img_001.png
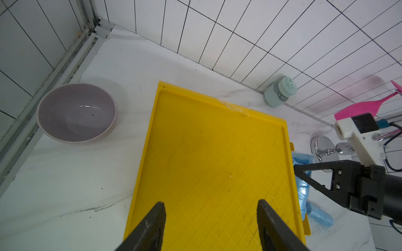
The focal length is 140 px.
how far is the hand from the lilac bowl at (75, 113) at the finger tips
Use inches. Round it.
14 inches.
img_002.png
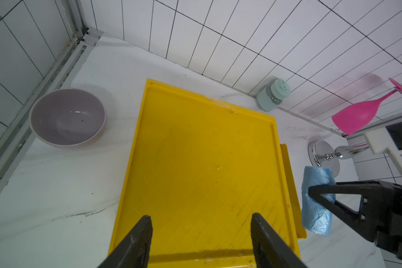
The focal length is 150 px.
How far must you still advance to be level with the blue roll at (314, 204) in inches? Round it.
4 inches.
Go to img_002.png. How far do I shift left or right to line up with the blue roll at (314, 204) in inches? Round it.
Right 7 inches.
